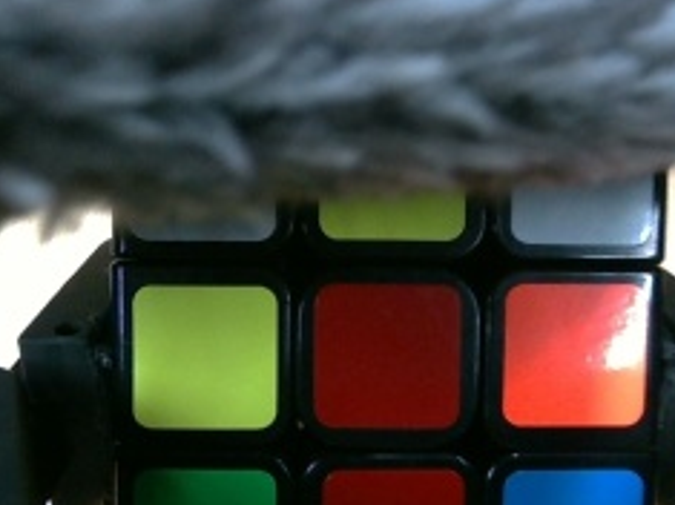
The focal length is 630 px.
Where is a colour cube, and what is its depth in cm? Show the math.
Location: (392, 414)
Edges: (116, 398), (656, 398)
Size in pixels = 656 - 116 = 540 px
True size: about 6.4 cm
Depth = focal length * true size / size in pixels = 630 * 6.4 / 540 = 7.5 cm
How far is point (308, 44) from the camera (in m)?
0.062
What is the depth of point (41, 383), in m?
0.075
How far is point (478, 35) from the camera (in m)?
0.062
